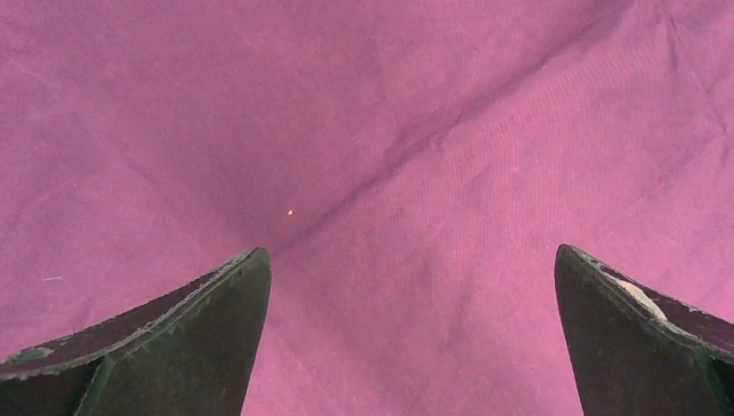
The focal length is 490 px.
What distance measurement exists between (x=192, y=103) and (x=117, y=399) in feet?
0.71

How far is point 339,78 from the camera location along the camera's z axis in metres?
0.28

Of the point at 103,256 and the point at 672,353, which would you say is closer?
the point at 672,353

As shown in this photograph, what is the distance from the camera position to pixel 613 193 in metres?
0.30

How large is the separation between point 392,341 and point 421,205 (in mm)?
83

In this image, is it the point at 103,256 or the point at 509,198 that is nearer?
the point at 103,256

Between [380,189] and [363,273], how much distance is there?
50 mm

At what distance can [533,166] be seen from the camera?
294 millimetres

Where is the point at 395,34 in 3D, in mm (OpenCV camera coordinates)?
(16, -98, 276)

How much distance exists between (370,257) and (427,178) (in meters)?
0.06

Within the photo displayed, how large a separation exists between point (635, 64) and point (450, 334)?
8.08 inches

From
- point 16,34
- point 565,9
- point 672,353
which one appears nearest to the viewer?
point 672,353

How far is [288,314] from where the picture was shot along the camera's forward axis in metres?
0.29

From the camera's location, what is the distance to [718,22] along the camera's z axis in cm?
29.6

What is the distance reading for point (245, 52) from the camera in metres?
0.27

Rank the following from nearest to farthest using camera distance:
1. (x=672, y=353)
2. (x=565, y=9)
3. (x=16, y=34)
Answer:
(x=672, y=353) < (x=16, y=34) < (x=565, y=9)

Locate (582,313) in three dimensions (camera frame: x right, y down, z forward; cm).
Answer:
(5.3, 2.6, 11.8)

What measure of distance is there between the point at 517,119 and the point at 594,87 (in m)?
0.06

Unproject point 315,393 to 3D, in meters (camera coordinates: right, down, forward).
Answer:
(-0.029, 0.108, 0.295)

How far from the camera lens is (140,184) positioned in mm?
271

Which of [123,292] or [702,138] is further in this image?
[702,138]

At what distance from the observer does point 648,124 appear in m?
0.30

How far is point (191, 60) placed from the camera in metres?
0.27
